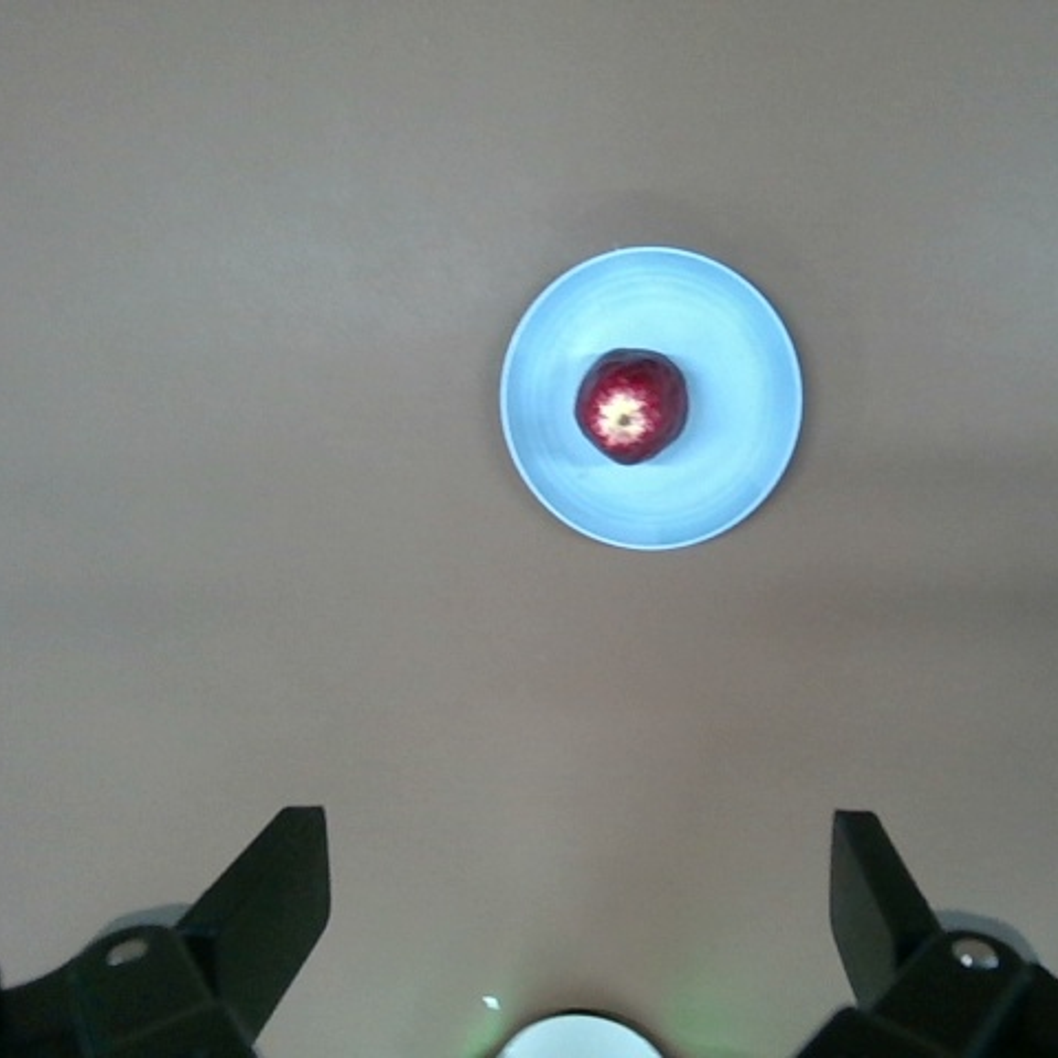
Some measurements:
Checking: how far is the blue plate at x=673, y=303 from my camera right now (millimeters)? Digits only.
571
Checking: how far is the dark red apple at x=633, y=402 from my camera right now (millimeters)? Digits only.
512
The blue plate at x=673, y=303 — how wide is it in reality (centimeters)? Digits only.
20.2
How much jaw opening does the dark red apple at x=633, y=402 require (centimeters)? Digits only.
6.8
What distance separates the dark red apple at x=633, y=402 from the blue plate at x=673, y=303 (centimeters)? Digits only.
10.0
